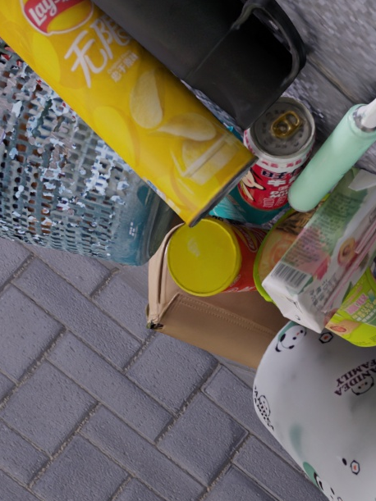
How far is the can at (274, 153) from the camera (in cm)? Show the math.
Opposite edges: (298, 100), (248, 204)
Physical size ≈ 9.4 cm
Apparent size = √((298 − 248)² + (204 − 100)²) = 115 px
Focal length ≈ 750 px
Depth = focal length × physical size ÷ apparent size = 750 × 9.4 ÷ 115 = 61.3 cm
